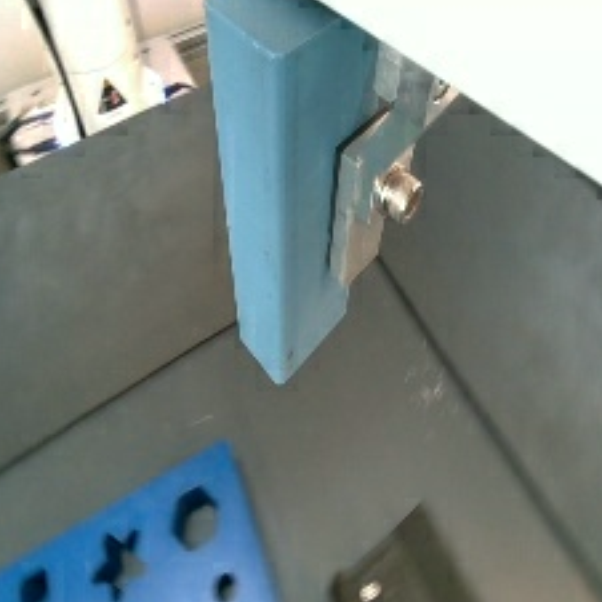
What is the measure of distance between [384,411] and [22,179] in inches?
16.78

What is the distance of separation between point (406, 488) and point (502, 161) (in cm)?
29.4

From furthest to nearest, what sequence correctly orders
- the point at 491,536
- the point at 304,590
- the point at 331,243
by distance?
the point at 491,536 → the point at 304,590 → the point at 331,243

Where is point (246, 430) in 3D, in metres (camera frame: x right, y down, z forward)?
(-0.062, 0.109, 0.467)

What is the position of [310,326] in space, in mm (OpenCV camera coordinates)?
(3, 7, 156)

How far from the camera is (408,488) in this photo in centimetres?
44.3

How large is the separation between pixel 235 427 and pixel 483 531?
273 millimetres

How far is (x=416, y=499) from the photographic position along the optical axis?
1.438 feet

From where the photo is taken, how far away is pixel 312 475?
447 millimetres

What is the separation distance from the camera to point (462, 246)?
1.635 ft

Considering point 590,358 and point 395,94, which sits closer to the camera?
point 395,94

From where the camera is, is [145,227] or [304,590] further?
[145,227]

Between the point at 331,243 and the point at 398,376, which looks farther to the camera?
the point at 398,376

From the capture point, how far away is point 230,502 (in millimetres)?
384

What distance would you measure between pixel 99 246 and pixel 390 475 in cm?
36.5

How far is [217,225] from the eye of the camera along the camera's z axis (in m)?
0.49

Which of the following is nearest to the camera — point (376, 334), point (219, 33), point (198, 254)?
point (219, 33)

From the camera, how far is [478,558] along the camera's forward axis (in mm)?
415

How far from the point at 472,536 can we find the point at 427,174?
31.9 centimetres

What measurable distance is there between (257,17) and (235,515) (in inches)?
13.75

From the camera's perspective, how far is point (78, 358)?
17.79 inches

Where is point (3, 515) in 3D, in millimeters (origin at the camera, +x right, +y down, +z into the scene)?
(-309, 167, 419)

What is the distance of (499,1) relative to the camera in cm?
6.8
